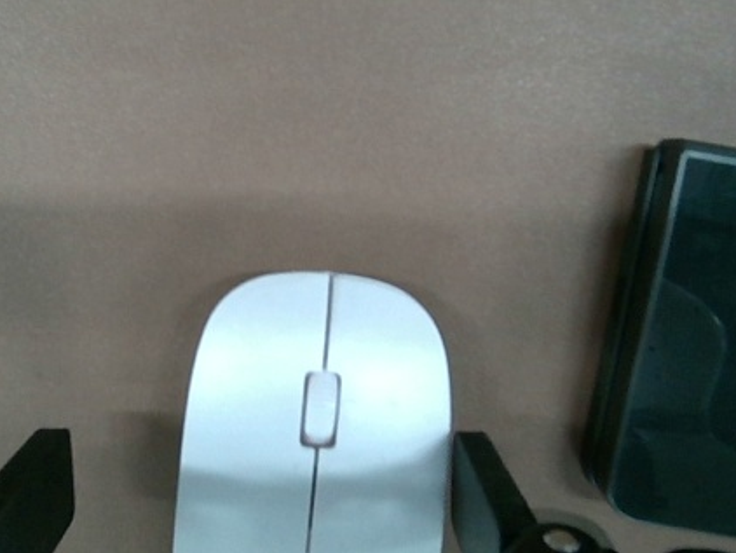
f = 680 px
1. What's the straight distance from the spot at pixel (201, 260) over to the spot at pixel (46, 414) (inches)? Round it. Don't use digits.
Two inches.
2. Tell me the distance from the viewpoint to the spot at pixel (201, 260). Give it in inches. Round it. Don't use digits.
Six inches.
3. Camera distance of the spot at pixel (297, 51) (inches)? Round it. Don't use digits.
Six inches.
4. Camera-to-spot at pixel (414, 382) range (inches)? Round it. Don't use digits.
Six inches.
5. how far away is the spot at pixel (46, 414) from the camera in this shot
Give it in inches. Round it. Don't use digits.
Six inches.
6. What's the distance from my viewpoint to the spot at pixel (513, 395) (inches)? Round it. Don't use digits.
Six inches.
